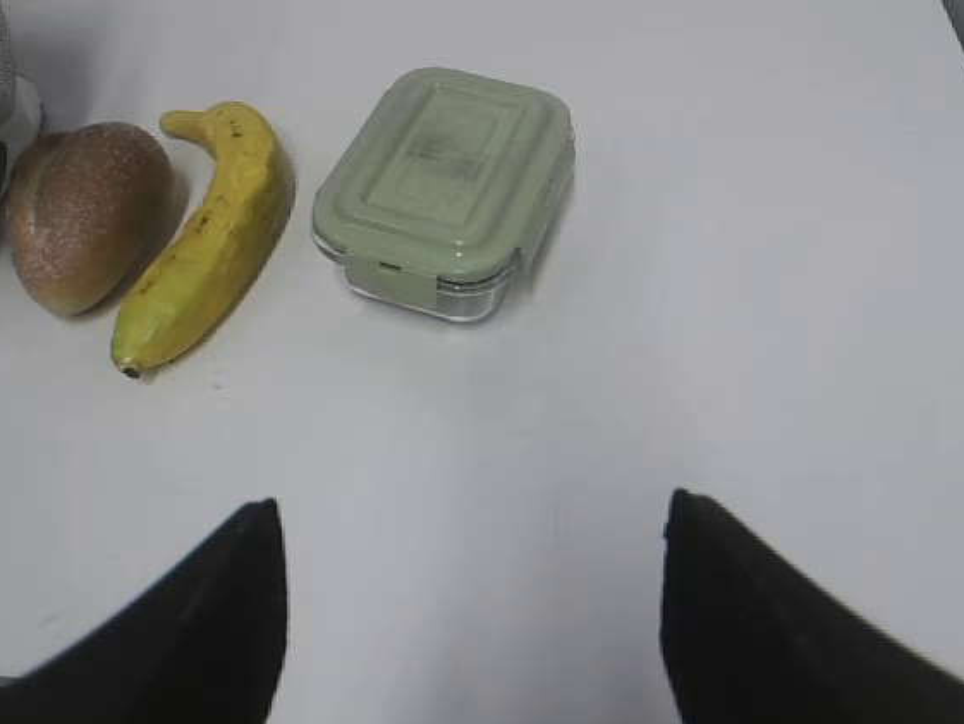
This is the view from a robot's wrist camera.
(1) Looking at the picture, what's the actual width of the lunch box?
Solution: 11.1cm
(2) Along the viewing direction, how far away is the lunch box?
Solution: 40.6cm
